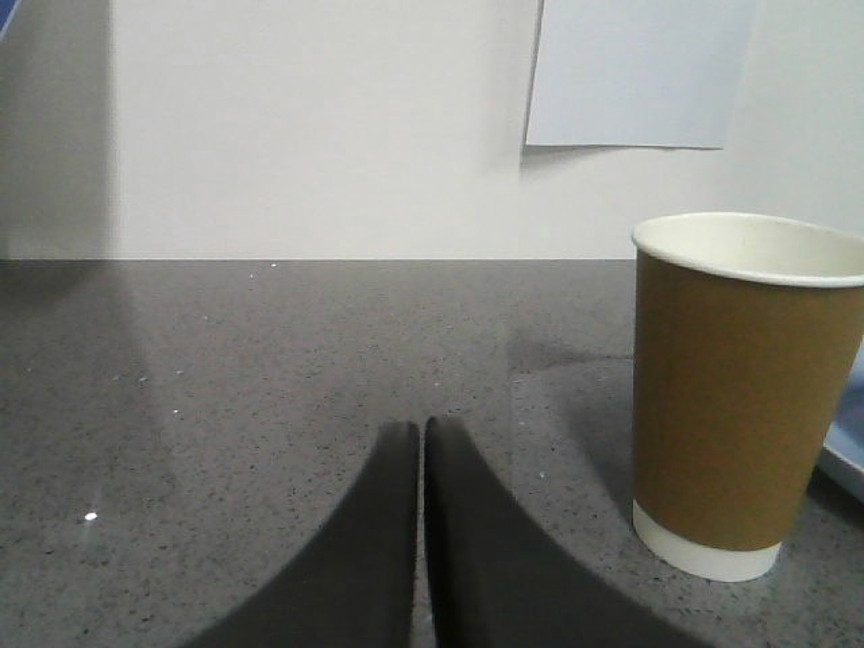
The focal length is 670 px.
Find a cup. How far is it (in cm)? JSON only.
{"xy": [751, 297], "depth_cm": 21.7}
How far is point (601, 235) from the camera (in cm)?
67.7
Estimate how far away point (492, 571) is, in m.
0.072
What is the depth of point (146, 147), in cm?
61.8
